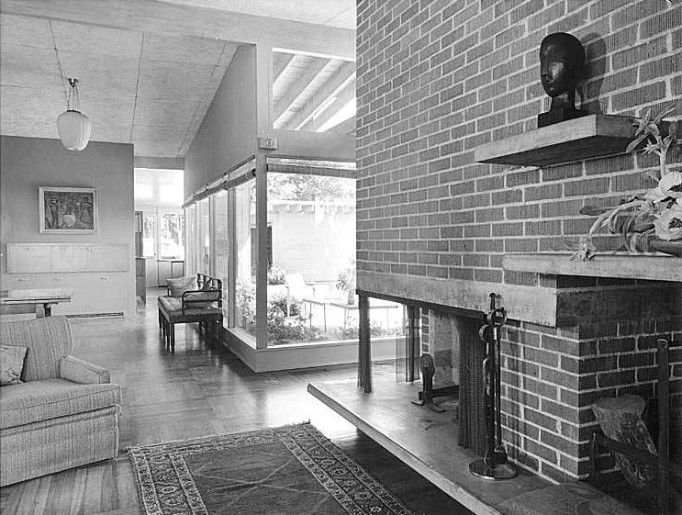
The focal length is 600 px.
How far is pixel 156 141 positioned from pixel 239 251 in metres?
4.61

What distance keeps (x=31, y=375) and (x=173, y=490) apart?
1254mm

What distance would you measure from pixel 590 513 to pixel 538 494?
23 cm

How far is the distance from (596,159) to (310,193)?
382 cm

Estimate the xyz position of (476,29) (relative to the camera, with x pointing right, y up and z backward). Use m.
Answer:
(0.63, 1.06, -2.78)

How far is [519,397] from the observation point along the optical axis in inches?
101

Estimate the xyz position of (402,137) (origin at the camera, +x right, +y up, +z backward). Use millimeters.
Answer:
(357, 698, -3479)

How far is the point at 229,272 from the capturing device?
6879 millimetres

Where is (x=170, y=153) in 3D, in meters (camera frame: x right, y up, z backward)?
(-3.18, 1.93, -11.18)

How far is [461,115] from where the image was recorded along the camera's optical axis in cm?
291

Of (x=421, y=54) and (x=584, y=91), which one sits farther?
(x=421, y=54)

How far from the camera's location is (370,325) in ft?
12.9

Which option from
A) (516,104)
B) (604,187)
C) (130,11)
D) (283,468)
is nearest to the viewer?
(604,187)

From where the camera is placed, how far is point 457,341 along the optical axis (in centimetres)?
308

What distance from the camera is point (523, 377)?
2545mm

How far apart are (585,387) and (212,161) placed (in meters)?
6.64

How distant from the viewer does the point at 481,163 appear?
2.71 meters

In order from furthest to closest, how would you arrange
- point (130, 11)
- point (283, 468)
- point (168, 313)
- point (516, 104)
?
point (168, 313)
point (130, 11)
point (283, 468)
point (516, 104)

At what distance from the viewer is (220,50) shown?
6.25 m

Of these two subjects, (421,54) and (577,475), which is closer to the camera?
(577,475)

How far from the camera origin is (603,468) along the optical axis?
224 cm

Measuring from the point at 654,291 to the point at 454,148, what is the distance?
1151 mm

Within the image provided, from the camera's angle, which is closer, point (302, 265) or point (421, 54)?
point (421, 54)
